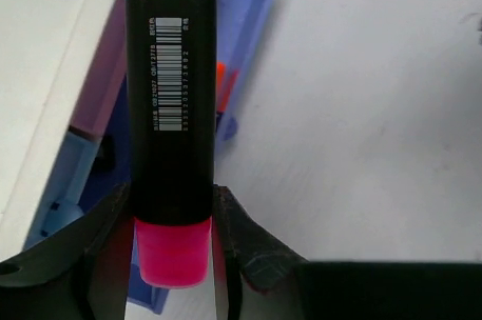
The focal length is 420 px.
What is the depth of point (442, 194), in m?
0.31
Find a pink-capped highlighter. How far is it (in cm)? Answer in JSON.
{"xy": [171, 20], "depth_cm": 10.9}
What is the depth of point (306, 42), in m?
0.31
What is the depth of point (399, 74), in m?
0.32
